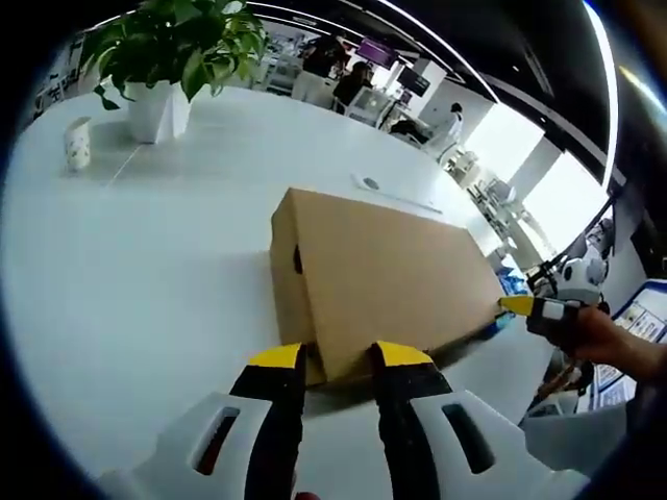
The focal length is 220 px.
Between the box at <386, 280> and the surface at <446, 177>, the one that lies farther from the camera is the surface at <446, 177>.
The surface at <517, 149> has a depth from the camera of 345.0 cm.
The image puts the surface at <208, 110> at a depth of 41.7 cm.
Comparing the surface at <313, 346> with the surface at <461, 178>, the nearer to the camera is the surface at <313, 346>.
Of the surface at <336, 226> and the surface at <392, 388>, the camera is farther from the surface at <336, 226>.
The actual distance between the surface at <446, 177> and the box at <386, 280> is close to 98.9 cm.
Between the surface at <392, 388> and the surface at <461, 178>, the distance is 501.0 cm.
